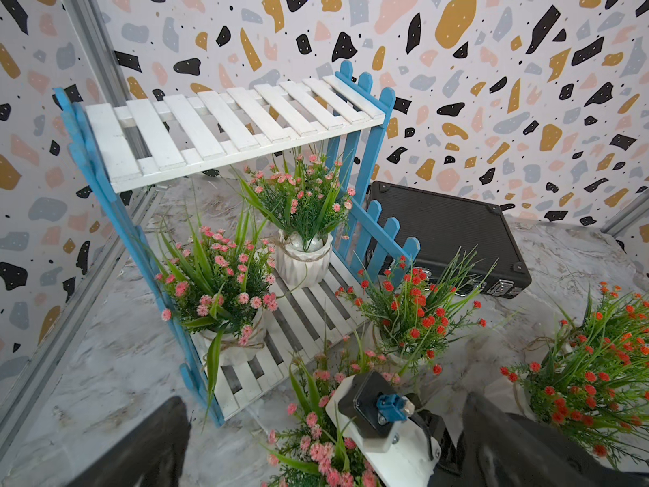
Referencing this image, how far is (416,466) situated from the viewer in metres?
0.182

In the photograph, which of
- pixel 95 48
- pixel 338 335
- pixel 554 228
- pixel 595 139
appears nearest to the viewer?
pixel 338 335

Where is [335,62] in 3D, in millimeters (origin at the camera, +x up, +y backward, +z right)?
(290, -477, 19)

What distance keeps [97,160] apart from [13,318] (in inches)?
13.75

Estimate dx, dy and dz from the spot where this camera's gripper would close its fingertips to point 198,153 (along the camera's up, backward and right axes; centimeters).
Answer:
(11.9, -12.3, -10.0)

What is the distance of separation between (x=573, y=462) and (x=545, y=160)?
0.634 m

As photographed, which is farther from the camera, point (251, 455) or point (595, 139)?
point (595, 139)

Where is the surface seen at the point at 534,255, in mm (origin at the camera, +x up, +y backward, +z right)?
(-28, -625, 484)

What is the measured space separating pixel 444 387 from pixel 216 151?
423 mm

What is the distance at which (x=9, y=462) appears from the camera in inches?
11.21

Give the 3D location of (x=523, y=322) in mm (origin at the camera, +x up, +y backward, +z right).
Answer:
(-138, -502, 370)

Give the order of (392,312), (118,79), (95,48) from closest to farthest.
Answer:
(392,312), (95,48), (118,79)

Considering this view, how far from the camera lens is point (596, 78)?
49.8 centimetres

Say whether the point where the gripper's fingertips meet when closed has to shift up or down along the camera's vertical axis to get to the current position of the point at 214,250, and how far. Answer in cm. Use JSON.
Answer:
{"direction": "up", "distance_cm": 4.6}

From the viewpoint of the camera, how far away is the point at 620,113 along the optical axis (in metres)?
0.536

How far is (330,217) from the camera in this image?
366mm

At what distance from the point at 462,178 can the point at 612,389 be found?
46.8 centimetres

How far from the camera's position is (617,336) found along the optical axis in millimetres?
338

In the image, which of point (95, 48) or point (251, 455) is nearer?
point (251, 455)

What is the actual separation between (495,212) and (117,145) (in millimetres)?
652

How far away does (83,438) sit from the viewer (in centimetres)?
30.6

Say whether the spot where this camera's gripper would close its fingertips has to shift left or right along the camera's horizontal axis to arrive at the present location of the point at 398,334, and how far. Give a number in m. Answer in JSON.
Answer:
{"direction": "right", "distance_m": 0.085}

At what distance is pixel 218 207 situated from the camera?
0.555 metres

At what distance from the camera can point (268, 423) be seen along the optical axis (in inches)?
13.46

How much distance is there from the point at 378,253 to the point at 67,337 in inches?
17.84

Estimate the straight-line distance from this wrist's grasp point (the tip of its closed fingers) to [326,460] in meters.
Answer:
0.125
